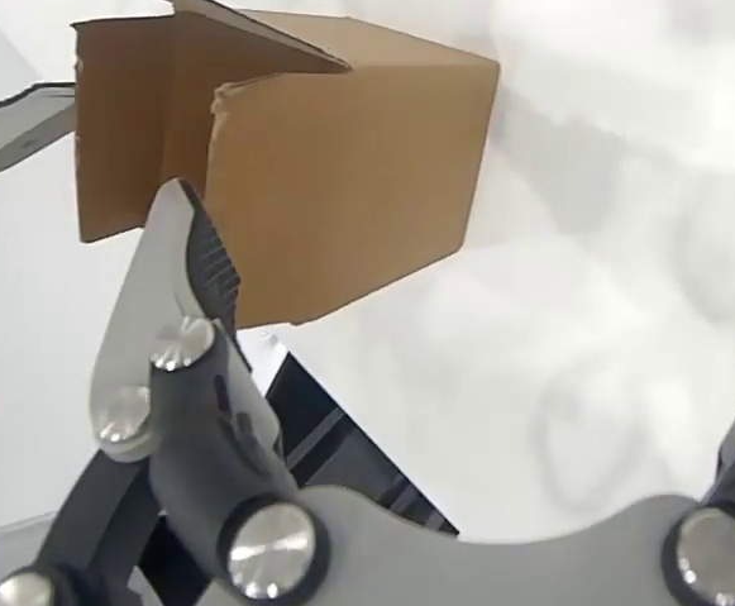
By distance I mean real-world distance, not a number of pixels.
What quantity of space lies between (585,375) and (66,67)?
36.5 cm

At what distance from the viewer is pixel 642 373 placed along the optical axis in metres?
0.209

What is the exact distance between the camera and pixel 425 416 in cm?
28.4

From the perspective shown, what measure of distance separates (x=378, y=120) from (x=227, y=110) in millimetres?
48

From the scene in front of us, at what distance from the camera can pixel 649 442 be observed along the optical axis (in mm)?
216

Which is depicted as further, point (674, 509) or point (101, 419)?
point (101, 419)

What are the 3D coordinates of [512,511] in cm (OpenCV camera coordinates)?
(6.4, 8.6, 26.8)

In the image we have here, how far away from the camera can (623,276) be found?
201 millimetres

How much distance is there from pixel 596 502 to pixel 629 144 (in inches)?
5.40

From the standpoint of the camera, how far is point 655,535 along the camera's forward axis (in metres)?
0.062

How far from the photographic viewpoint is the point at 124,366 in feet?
0.311

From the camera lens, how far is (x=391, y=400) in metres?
0.294

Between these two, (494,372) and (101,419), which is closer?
(101,419)

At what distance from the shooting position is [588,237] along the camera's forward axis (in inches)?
8.05

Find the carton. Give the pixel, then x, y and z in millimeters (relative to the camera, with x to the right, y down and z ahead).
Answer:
(349,162), at (-3, -39, 175)

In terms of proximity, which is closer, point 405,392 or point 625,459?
point 625,459

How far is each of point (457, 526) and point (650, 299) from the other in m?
0.147

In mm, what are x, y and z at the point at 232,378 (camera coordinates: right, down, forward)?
(-17, 10, 91)
